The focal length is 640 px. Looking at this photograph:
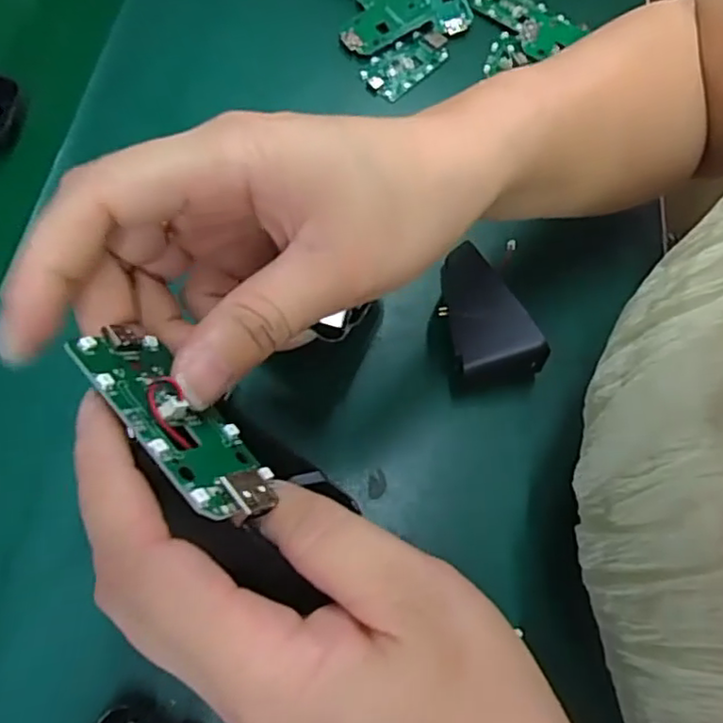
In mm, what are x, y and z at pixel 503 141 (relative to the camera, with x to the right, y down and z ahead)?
(44, -67, 195)

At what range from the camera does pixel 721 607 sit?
0.156m

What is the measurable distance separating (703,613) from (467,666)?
0.071 m

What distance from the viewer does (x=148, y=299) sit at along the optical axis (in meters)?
0.190

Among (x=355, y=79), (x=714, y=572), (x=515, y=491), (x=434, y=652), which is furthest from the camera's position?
(x=355, y=79)

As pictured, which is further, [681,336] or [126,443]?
[681,336]

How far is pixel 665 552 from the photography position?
0.176m

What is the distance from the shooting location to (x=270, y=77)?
15.57 inches

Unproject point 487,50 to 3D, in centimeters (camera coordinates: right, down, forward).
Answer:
(8.2, -20.2, 41.4)

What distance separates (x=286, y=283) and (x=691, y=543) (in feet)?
0.416

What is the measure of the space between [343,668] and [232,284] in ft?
0.402

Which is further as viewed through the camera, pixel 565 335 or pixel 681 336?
pixel 565 335

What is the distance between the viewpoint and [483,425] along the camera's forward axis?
32.3 cm

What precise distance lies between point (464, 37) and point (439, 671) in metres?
0.398

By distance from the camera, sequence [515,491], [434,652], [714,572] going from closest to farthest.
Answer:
[434,652], [714,572], [515,491]

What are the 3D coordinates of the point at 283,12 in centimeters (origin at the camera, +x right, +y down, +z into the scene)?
(-5.1, -22.6, 41.2)

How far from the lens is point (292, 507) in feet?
0.520

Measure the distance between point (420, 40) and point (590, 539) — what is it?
33.3cm

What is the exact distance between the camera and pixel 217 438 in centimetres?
16.7

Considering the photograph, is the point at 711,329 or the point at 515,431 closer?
the point at 711,329

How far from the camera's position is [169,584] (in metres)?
0.132

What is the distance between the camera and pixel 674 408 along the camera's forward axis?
180 millimetres
